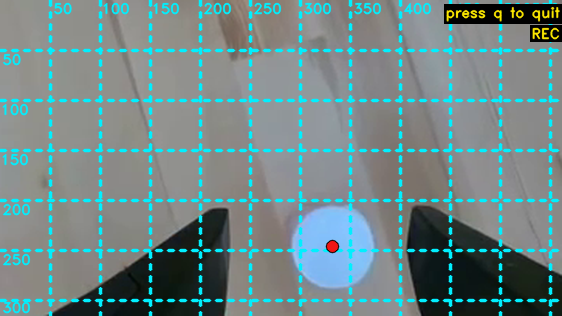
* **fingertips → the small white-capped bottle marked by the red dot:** 52 millimetres
